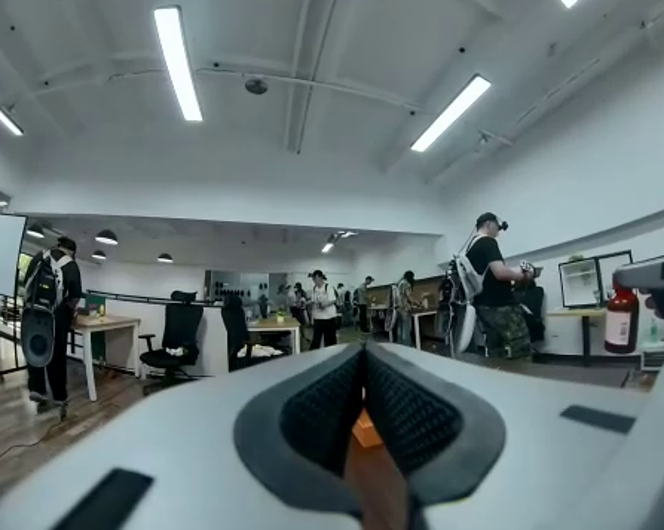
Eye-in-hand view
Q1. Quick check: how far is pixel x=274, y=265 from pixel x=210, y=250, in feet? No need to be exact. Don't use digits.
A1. five feet

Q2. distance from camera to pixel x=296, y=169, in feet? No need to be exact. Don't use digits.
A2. eleven feet

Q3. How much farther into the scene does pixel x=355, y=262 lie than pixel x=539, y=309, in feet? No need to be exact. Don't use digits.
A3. twelve feet

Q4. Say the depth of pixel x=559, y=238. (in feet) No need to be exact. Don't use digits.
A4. six feet

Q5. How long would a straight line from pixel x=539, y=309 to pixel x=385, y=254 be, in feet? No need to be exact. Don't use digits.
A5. fourteen feet

